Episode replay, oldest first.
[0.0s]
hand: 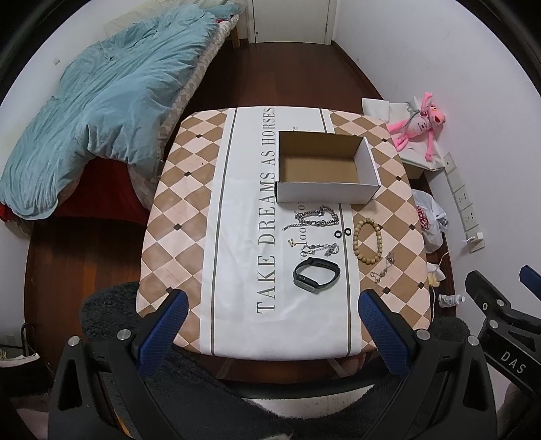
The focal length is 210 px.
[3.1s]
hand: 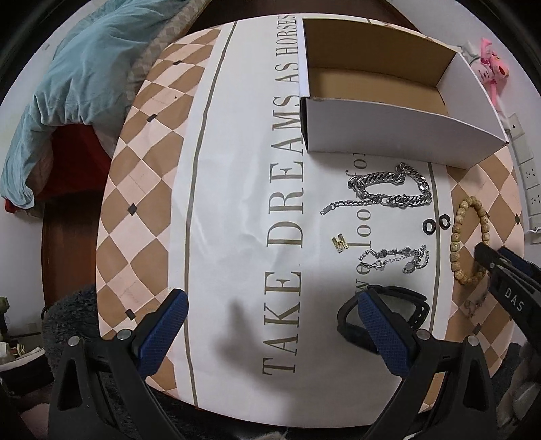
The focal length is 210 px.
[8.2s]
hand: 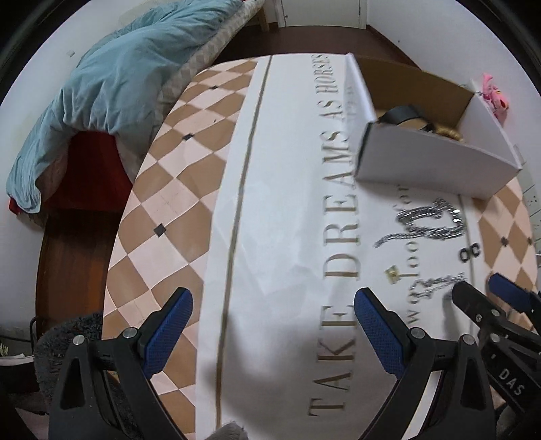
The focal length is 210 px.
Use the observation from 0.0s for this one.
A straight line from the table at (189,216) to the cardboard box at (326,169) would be 29.0 cm long.
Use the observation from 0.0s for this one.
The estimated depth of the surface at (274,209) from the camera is 37.7 cm.
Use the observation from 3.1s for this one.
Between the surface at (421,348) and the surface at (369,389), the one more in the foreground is the surface at (421,348).
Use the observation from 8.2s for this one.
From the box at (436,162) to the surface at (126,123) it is 39.4 cm.
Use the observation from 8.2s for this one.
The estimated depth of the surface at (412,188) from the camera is 16.1 cm.
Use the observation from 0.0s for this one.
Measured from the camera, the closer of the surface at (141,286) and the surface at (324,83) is the surface at (141,286).
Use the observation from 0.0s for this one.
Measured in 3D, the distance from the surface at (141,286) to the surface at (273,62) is 193.3 cm.
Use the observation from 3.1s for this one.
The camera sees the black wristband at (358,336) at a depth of 13.7 cm.
